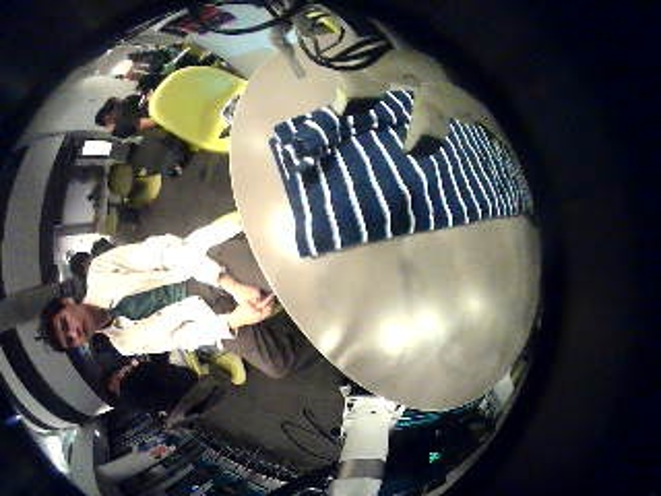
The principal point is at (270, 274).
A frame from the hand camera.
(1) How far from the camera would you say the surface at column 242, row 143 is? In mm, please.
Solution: 213
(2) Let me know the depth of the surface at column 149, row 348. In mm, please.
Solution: 502
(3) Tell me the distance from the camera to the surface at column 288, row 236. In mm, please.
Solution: 204
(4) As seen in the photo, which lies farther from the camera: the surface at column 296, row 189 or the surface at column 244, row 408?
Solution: surface at column 244, row 408
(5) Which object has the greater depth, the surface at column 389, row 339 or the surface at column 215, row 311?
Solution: surface at column 215, row 311
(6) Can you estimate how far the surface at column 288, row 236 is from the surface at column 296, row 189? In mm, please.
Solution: 62
